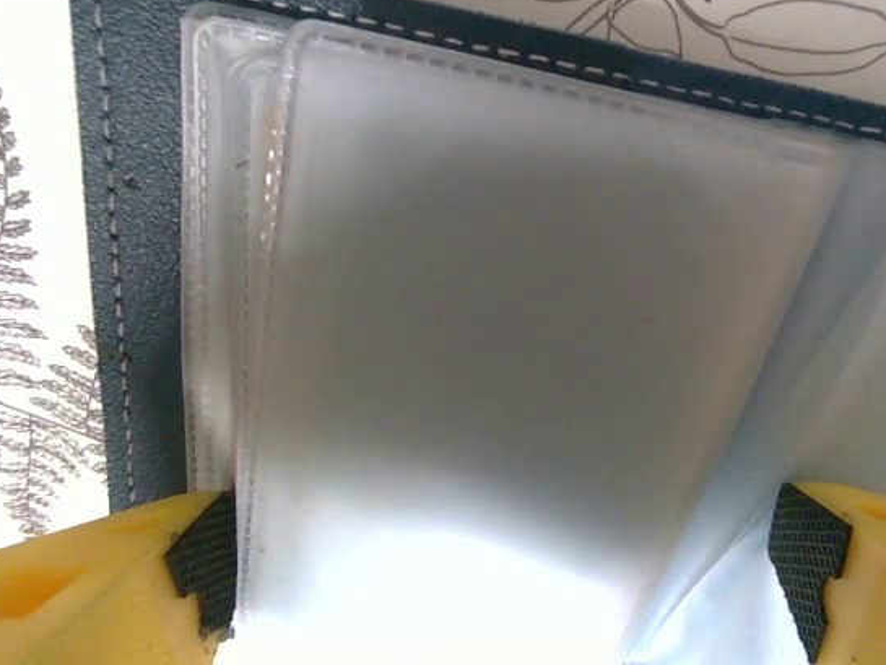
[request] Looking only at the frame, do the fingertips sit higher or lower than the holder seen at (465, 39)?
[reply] In the frame, the fingertips appear lower than the holder seen at (465, 39).
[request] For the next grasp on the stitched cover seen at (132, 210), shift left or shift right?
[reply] That's left.
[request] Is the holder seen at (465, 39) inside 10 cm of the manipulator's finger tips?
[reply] Yep
